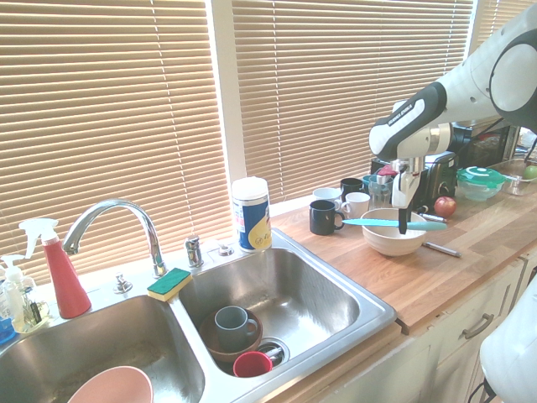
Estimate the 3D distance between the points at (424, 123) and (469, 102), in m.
0.086
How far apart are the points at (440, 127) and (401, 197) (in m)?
0.183
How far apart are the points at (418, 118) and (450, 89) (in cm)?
7.2
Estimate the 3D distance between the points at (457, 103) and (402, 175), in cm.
28.7
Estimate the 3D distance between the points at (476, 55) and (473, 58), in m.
0.006
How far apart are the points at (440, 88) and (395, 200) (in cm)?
32.1
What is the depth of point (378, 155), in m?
0.747
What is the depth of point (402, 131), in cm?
65.2
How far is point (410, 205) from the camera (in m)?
0.930
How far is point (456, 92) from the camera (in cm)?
53.8
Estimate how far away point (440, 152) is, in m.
0.746
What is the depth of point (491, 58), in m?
0.463
